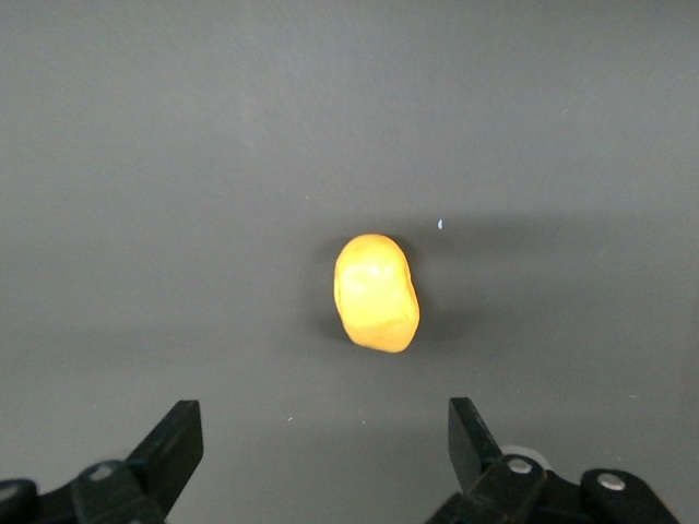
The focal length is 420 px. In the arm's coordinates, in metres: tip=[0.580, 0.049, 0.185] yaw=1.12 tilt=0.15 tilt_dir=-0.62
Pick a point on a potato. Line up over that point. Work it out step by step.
Potato: pixel (376, 293)
Spot straight below the gripper: (343, 308)
Error right in the picture ≈ 0.023 m
Error up in the picture ≈ 0.011 m
Picture right, in the arm's axes = (cos(yaw), sin(yaw)) = (cos(1.12), sin(1.12)) = (0.436, 0.900)
Picture up, in the arm's axes = (-sin(yaw), cos(yaw)) = (-0.900, 0.436)
Move = error right × picture right + error up × picture up = 0.023 × (0.436, 0.900) + 0.011 × (-0.900, 0.436) = (0.000, 0.025) m
Goal = tip + move = (0.580, 0.049) + (0.000, 0.025) = (0.580, 0.074) m
Length of the move = √(0.000² + 0.025²) = 0.025 m
Lined up before moving (within 0.02 m)? 0.025 ≥ 0.02, so no
